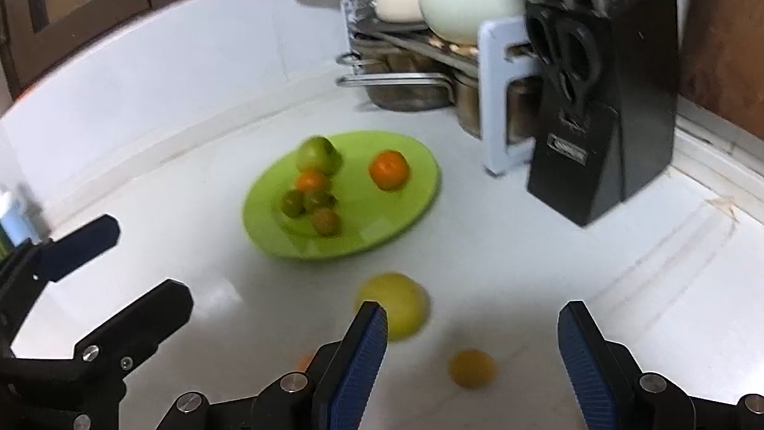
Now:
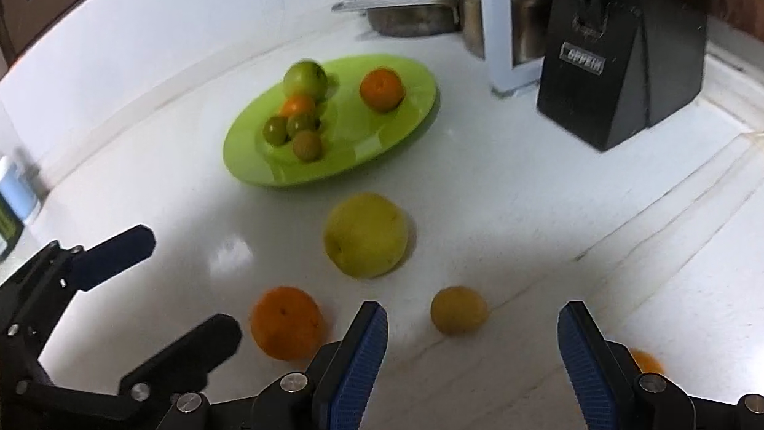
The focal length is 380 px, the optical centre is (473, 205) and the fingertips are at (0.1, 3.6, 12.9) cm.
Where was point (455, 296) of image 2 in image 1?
[467, 357]
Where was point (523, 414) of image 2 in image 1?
out of view
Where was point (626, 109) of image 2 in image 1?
[604, 190]
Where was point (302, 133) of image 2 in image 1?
[322, 209]
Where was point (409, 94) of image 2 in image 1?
[413, 176]
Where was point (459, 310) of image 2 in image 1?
[470, 367]
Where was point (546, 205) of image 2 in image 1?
[539, 273]
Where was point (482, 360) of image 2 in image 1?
[490, 408]
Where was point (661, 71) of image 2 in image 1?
[635, 150]
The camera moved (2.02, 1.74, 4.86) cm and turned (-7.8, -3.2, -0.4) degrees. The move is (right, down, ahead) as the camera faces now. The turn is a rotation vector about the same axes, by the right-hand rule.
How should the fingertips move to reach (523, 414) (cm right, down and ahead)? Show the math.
Match in image 1: out of view, so can't triangulate
Depth ≈ 16.4 cm
Right of the camera ≈ 2.5 cm
Down from the camera ≈ 10.2 cm
Offset = (right, down, depth) - fingertips = (2.5, 10.2, 16.4) - (0.1, 3.6, 12.9) = (2.4, 6.6, 3.5) cm
Would the fingertips close on that exact spot? no
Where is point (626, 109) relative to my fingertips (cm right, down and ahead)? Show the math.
Match in image 1: (604, 190)
Lens distortion: too large to triangulate
Depth ≈ 26.8 cm
Right of the camera ≈ 11.7 cm
Down from the camera ≈ -7.4 cm
Offset = (right, down, depth) - fingertips = (11.7, -7.4, 26.8) - (0.1, 3.6, 12.9) = (11.6, -11.0, 13.9) cm
Would the fingertips close on that exact spot? no
